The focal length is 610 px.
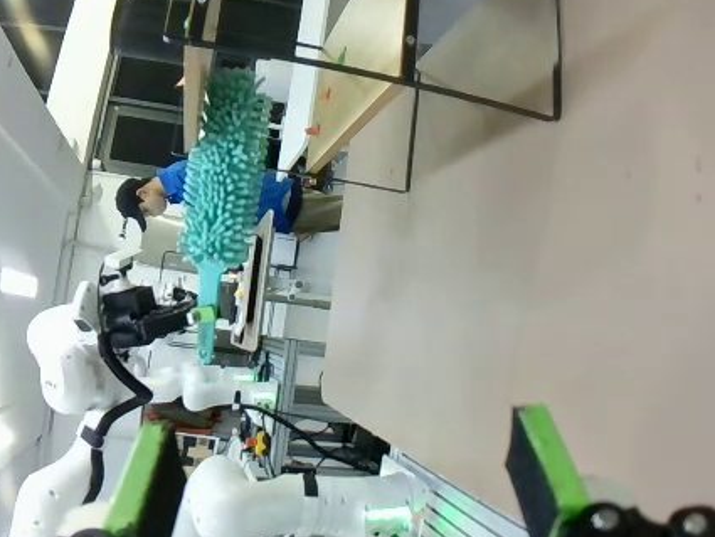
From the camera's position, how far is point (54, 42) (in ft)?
16.694

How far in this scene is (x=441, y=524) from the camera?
3.051 ft

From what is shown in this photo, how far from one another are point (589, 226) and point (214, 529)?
798 millimetres

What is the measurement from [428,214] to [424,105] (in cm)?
18.5

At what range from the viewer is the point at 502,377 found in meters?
0.580

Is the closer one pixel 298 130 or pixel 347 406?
pixel 347 406

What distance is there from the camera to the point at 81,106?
17.108 ft

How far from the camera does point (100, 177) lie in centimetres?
547.9

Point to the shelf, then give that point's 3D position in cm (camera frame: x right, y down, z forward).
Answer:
[370,29], at (1.6, -24.2, 58.4)

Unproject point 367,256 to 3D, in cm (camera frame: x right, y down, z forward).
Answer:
(1.8, -2.1, 107.6)

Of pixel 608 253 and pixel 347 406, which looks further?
pixel 347 406

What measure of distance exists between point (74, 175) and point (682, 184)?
581.6cm

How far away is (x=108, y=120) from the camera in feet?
18.020

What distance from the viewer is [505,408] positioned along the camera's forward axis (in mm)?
564

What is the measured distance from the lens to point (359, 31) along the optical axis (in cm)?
61.3

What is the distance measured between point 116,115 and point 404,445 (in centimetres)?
559.7

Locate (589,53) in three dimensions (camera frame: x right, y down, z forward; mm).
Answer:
(210, -190, 493)

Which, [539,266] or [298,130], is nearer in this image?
[539,266]
